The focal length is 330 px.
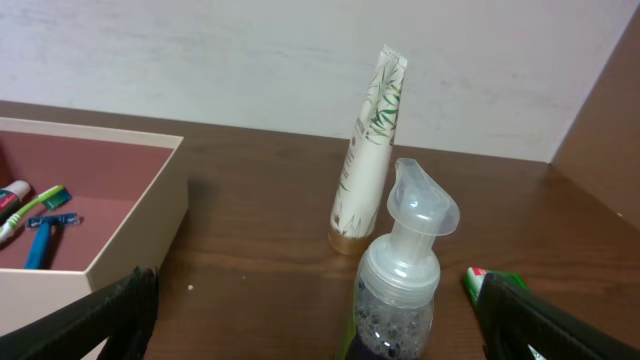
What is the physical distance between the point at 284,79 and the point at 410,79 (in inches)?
8.76

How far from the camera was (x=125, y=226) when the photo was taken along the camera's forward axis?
0.223 meters

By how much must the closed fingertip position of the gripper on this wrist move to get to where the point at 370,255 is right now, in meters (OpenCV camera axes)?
(0.030, 0.008, 0.085)

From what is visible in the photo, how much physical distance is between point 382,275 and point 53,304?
0.198m

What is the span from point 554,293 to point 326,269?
249mm

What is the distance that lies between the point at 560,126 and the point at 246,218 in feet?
2.075

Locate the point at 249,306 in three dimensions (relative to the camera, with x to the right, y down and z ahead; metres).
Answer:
(-0.059, 0.112, 0.282)

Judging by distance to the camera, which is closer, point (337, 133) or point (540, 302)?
point (540, 302)

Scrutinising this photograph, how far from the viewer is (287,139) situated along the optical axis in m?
0.590

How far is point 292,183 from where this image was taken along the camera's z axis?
463 mm

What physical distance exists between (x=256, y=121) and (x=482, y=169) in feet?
1.402

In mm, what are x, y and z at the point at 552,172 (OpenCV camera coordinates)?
(464, -12, 633)

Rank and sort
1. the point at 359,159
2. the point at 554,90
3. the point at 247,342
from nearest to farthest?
the point at 247,342 → the point at 359,159 → the point at 554,90

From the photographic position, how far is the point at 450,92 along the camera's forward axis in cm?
58.9

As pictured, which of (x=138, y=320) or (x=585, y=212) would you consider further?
(x=585, y=212)

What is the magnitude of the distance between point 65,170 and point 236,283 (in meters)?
0.226

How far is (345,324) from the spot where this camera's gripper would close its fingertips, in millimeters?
207

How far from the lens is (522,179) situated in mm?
586

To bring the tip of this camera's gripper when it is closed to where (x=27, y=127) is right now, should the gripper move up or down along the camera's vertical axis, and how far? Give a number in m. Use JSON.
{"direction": "up", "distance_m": 0.085}

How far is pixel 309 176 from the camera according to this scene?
48.6 centimetres

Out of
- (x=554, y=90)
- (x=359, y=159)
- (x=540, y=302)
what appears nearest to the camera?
(x=540, y=302)

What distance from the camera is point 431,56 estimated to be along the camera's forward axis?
0.555 metres

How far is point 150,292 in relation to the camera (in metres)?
0.092

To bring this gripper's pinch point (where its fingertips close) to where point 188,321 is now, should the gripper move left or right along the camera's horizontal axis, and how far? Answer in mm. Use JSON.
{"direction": "left", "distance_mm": 104}

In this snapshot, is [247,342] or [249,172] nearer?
[247,342]

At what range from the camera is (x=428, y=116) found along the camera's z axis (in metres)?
0.612

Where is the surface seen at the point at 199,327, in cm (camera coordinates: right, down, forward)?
(-9.4, 12.0, 25.9)
